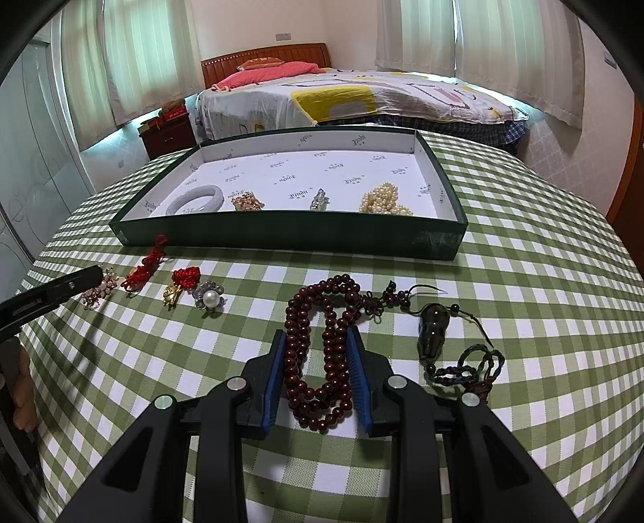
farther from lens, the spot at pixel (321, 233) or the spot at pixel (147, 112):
spot at pixel (147, 112)
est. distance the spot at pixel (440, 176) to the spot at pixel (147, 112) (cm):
254.8
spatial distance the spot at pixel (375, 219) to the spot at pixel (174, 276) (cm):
15.0
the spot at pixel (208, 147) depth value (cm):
33.2
